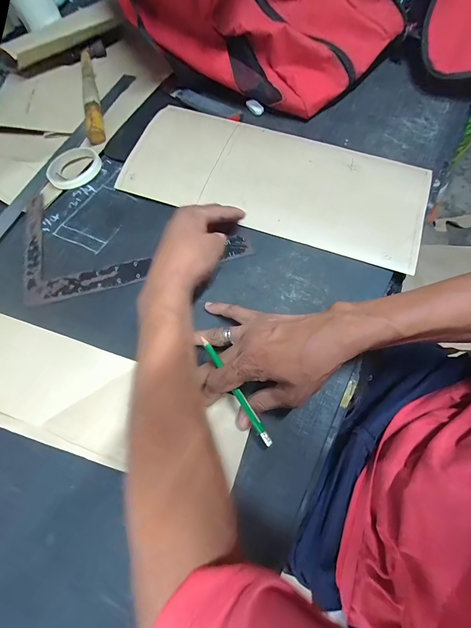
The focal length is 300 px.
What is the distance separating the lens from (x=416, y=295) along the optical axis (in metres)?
0.297

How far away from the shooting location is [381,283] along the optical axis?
409 millimetres

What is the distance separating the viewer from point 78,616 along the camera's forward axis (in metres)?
0.262

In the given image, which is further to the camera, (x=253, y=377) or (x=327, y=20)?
(x=327, y=20)

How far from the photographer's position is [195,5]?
0.446 meters

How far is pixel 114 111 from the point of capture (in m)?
0.572

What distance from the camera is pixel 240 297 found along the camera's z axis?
1.254 feet

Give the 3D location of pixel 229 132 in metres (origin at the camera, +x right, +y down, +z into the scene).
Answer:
(-0.010, -0.304, 0.500)

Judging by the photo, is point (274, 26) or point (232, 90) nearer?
point (274, 26)

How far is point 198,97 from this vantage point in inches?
20.53

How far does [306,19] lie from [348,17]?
0.067 metres

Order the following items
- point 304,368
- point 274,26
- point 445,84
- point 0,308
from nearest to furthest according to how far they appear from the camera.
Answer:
point 304,368 → point 0,308 → point 274,26 → point 445,84

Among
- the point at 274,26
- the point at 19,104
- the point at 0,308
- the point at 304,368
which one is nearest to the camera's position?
the point at 304,368

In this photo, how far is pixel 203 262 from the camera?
310 millimetres

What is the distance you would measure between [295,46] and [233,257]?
0.364 metres

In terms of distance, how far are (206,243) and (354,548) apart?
1.350 ft

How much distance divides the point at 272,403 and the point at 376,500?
0.712 ft

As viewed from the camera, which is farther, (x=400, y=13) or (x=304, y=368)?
(x=400, y=13)

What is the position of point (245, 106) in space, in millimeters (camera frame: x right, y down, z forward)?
(18, -366, 525)

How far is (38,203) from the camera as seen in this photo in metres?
0.465

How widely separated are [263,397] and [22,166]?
0.556 metres

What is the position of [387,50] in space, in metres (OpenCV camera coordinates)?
(0.269, -0.469, 0.530)

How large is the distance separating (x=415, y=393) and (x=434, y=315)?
219 mm
